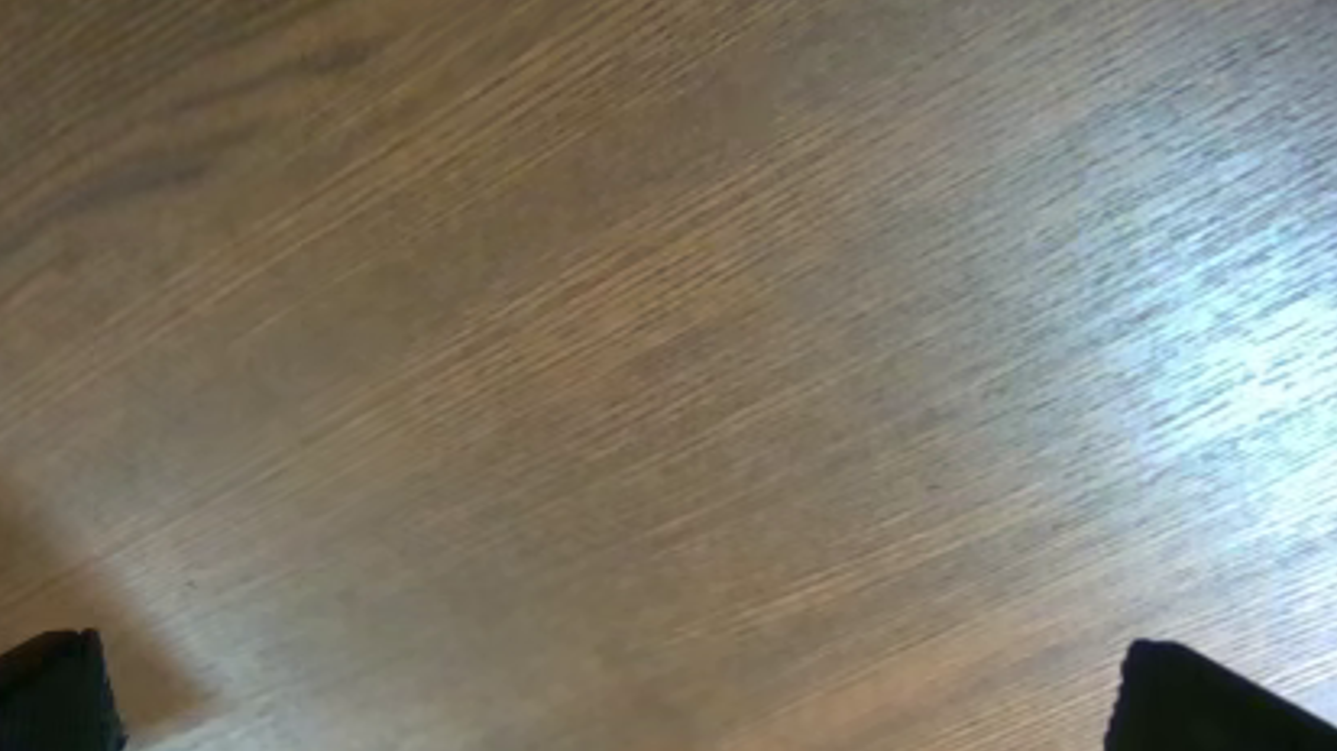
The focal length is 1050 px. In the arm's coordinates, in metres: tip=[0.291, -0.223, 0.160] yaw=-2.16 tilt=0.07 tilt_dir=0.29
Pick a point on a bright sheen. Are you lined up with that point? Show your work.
Bright sheen: at (1290, 341)
Spot straight below the gripper: (645, 186)
Error right in the image ≈ 0.159 m
Error up in the image ≈ -0.034 m
Image right, in the arm's axes = (cos(yaw), sin(yaw)) = (cos(-2.16), sin(-2.16)) = (-0.556, -0.831)
Image up, in the arm's axes = (-sin(yaw), cos(yaw)) = (0.831, -0.556)
Move = error right * image right + error up * image up = 0.159 * (-0.556, -0.831) + (-0.034) * (0.831, -0.556) = (-0.117, -0.113) m
Target = tip + move = (0.291, -0.223) + (-0.117, -0.113) = (0.174, -0.336) m
Length of the move = sqrt((-0.117)^2 + (-0.113)^2) = 0.163 m
Lined up (within 0.02 m)? 0.163 >= 0.02, so no
